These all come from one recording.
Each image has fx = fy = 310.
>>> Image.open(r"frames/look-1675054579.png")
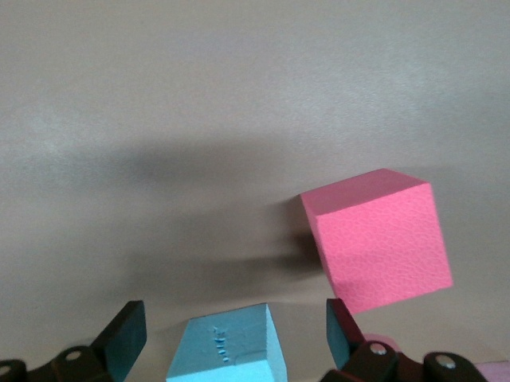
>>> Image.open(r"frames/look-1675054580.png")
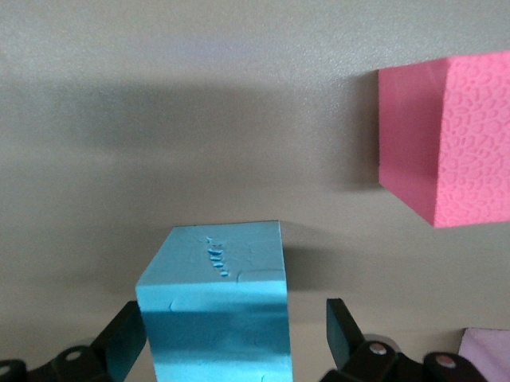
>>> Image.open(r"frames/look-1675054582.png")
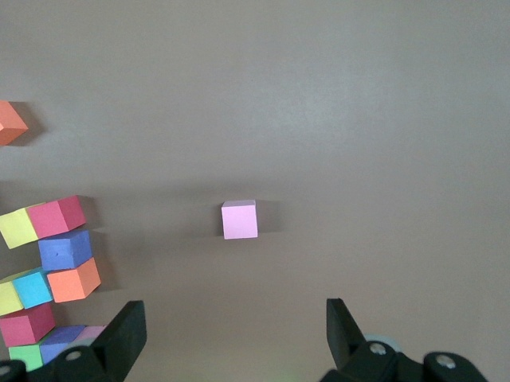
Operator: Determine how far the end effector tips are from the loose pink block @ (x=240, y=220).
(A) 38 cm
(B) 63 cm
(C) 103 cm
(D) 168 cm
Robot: A
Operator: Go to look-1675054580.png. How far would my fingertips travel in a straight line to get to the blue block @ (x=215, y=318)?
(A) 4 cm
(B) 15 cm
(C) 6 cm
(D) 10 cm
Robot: A
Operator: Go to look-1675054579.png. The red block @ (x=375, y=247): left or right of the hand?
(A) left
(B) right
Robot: B
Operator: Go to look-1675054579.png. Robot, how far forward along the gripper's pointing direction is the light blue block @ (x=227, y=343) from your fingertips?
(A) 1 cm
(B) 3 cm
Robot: B
